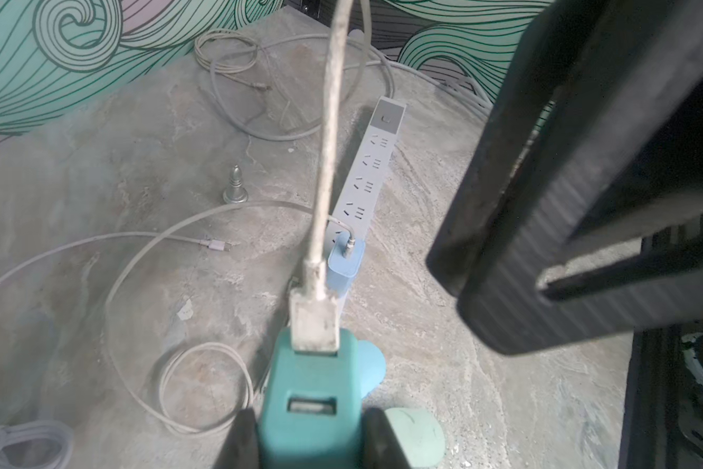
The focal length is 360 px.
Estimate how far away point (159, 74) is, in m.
0.54
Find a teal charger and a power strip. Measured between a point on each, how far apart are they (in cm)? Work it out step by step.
Teal charger: pixel (310, 421), depth: about 7.9 cm
Power strip: pixel (370, 170), depth: about 44.5 cm
Gap across the image: about 12.7 cm
Depth gap = 44.5 - 7.9 = 36.6 cm
Distance = sqrt(gap across the image^2 + depth gap^2) = sqrt(12.7^2 + 36.6^2) = 38.7 cm
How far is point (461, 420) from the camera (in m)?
0.33
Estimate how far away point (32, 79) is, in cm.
43.7
